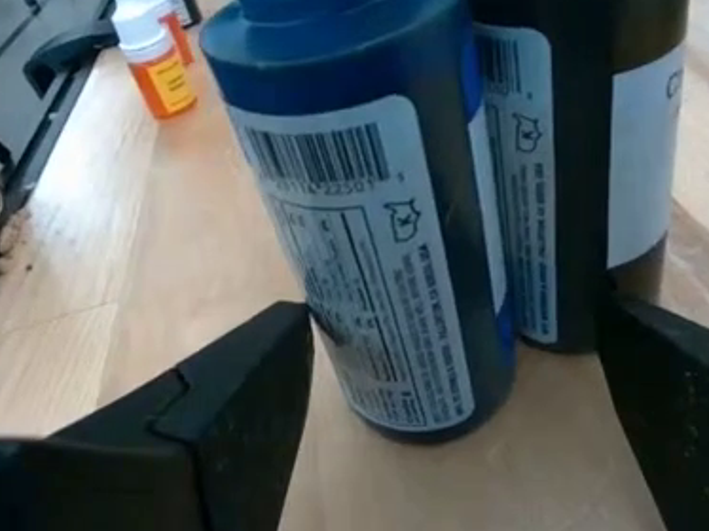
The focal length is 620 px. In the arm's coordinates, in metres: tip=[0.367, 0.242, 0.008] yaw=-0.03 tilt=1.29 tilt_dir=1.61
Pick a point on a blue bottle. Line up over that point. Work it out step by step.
Blue bottle: at (340, 54)
Spot straight below the gripper: (459, 314)
Error right in the image ≈ -0.004 m
Error up in the image ≈ -0.010 m (measured parallel to the ground, though from here the point appears above the landing spot)
Image right, in the arm's axes = (cos(yaw), sin(yaw)) = (cos(-0.03), sin(-0.03)) = (1.000, -0.030)
Image up, in the arm's axes = (-sin(yaw), cos(yaw)) = (0.030, 1.000)
Move = error right · image right + error up · image up = -0.004 · (1.000, -0.030) + (-0.010) · (0.030, 1.000) = (-0.004, -0.010) m
Target = tip + move = (0.367, 0.242) + (-0.004, -0.010) = (0.363, 0.232) m
Length of the move = √((-0.004)² + (-0.010)²) = 0.011 m
Lined up before moving (within 0.02 m)? 0.011 < 0.02, so yes
